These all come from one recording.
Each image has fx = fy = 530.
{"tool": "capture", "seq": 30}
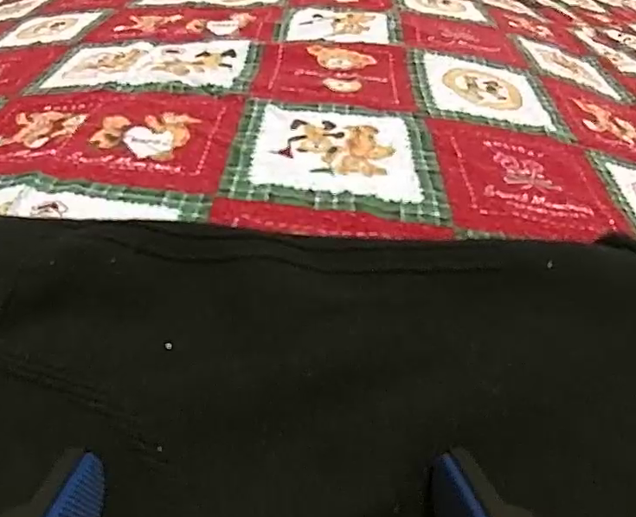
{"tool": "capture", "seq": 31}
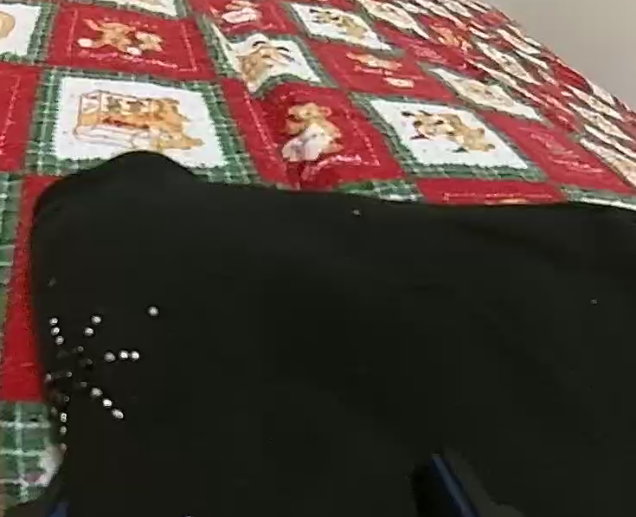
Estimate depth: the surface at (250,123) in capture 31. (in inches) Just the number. 10.0
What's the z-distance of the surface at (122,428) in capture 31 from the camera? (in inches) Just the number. 3.9
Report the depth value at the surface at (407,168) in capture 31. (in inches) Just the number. 9.8
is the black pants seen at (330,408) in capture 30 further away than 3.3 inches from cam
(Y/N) Y
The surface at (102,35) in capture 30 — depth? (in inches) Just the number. 14.5
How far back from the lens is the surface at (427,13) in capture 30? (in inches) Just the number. 16.6
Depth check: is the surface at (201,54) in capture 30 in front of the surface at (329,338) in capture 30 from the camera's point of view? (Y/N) N
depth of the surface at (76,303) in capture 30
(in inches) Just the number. 5.3
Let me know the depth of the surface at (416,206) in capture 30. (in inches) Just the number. 8.3
